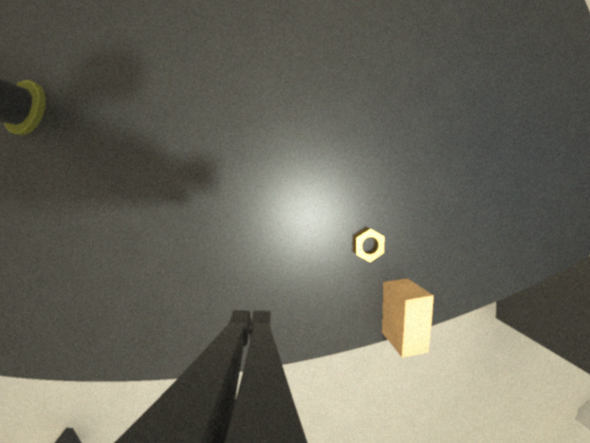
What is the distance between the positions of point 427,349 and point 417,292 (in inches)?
3.14

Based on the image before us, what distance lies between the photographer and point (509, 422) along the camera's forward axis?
5.018 feet

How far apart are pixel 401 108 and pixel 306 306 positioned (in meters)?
0.313

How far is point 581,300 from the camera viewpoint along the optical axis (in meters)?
0.858

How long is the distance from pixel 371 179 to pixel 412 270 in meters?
0.148

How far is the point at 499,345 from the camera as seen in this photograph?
56.27 inches

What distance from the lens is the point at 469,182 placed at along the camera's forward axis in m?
0.444

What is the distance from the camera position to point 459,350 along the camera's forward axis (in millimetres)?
1402

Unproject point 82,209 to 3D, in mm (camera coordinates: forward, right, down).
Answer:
(400, -313, -16)

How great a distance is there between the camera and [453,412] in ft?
4.771

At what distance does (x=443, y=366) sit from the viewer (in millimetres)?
1404

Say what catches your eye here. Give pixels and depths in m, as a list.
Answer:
- nut [376, 248]: 0.429 m
- box [407, 317]: 0.369 m

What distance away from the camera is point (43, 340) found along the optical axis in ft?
1.358

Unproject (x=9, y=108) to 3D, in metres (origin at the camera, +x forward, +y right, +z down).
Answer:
(0.306, -0.405, -0.157)

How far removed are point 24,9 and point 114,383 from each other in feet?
5.151
